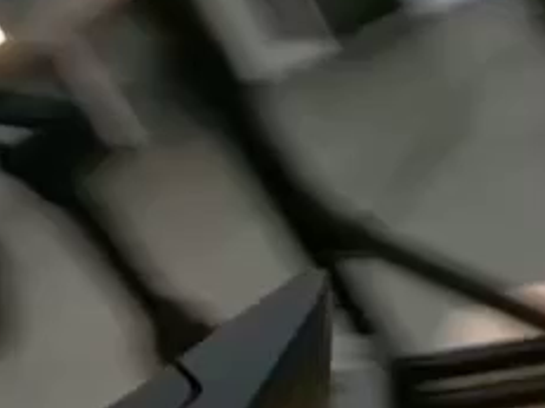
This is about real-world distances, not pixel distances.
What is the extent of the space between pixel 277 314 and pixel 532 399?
0.617m

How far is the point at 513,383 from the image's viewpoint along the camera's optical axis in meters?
0.659

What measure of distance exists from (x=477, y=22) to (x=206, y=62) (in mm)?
4815

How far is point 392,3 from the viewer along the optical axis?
16.945 feet

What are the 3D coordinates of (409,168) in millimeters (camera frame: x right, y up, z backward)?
(702, 179, -3812)

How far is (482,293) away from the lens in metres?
0.611

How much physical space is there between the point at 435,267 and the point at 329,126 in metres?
4.636

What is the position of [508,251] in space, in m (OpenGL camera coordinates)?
(0.821, -0.165, -2.567)

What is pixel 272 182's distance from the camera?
2.123 ft

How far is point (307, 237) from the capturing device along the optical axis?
0.659m

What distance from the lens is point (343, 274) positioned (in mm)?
677

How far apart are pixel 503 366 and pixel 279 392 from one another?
25.90 inches

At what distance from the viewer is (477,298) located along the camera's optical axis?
0.611 m

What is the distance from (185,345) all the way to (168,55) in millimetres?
376

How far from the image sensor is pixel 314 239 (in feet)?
2.160

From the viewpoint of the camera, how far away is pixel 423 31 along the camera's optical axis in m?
5.409

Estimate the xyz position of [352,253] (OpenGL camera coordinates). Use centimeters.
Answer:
(7.0, -4.2, -64.8)
